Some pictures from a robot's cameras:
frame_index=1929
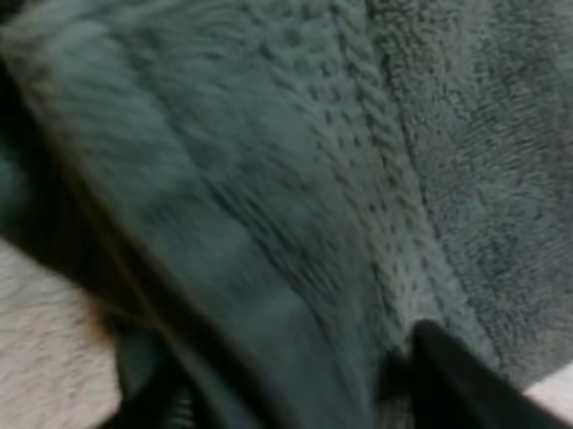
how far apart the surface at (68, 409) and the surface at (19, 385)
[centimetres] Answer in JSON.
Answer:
{"value_cm": 2.0}
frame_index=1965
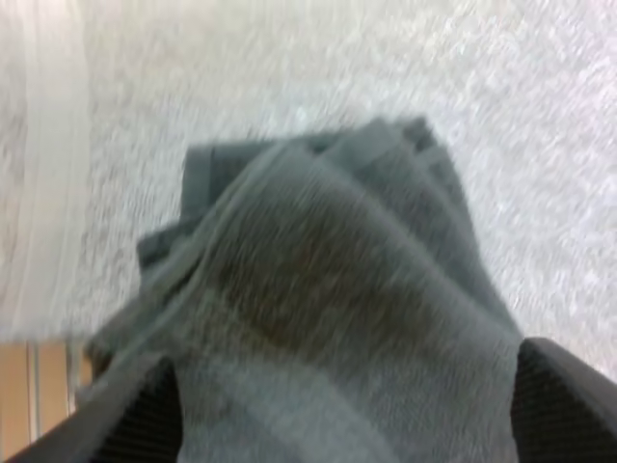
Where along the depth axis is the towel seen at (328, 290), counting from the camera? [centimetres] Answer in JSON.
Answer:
{"value_cm": 22.7}
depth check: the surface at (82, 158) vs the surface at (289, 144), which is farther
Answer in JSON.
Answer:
{"value": "surface at (82, 158)"}
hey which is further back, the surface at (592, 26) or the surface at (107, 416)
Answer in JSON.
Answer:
{"value": "surface at (592, 26)"}
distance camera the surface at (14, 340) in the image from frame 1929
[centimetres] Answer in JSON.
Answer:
{"value_cm": 19.3}
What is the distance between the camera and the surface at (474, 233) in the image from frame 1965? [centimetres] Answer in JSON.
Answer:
{"value_cm": 27.4}
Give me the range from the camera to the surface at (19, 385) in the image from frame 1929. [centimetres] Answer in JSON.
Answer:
{"value_cm": 19.8}
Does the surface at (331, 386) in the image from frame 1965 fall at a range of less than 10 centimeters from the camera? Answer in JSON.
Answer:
{"value": false}
